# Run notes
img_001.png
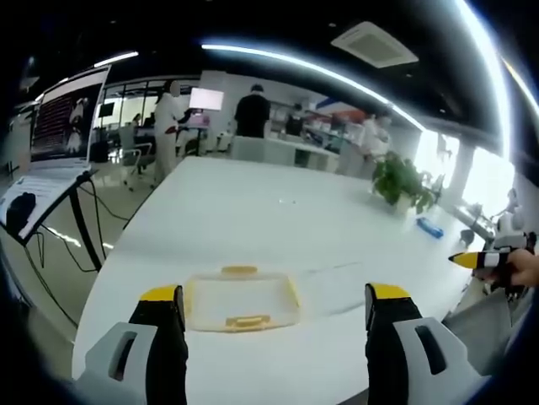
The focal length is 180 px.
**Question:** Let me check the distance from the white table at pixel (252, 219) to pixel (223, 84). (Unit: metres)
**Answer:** Straight line: 4.52 m.

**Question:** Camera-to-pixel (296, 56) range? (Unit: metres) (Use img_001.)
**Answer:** That's 2.60 m.

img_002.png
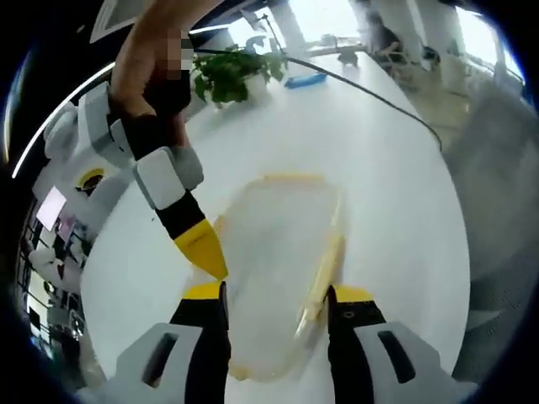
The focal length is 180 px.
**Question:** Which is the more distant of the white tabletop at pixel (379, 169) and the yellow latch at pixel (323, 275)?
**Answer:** I think the white tabletop.

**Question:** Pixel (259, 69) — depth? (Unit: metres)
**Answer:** 0.54 m.

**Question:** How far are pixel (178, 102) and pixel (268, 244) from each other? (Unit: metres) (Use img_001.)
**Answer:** They're about 2.09 m apart.

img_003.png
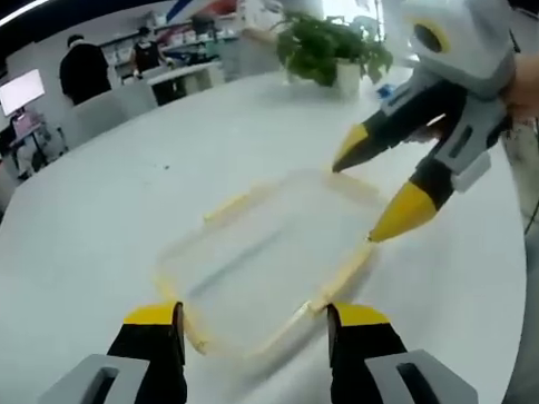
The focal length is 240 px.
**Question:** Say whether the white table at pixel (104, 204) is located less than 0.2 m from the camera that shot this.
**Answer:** No.

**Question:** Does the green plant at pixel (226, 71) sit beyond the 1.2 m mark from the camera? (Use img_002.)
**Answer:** No.

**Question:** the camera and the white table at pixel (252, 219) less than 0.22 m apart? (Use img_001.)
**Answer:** No.

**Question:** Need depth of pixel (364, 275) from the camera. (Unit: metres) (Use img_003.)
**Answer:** Around 0.20 m.

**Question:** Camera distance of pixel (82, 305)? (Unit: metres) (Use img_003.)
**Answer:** Estimated at 0.19 m.

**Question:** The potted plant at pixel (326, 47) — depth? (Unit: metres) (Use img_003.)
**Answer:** Depth: 0.56 m.

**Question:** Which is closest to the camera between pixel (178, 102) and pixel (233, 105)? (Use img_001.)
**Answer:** Should be pixel (178, 102).

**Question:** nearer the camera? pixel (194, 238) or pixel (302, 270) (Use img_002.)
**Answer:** Pixel (194, 238) is closest.

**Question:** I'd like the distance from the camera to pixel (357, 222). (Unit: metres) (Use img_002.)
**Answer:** 0.19 m.

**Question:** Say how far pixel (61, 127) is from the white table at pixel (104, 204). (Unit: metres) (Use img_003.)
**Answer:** About 0.63 m.

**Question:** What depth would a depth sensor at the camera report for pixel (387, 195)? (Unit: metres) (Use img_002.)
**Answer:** It's roughly 0.19 m from the lens.

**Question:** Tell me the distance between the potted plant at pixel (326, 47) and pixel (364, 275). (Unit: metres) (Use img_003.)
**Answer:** They're about 0.62 m apart.

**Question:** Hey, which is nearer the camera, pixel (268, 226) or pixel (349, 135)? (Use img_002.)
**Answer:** pixel (268, 226)

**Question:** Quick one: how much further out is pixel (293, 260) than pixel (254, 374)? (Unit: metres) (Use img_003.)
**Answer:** About 0.07 m.

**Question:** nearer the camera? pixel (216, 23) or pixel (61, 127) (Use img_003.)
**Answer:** Pixel (61, 127) is closer to the camera.

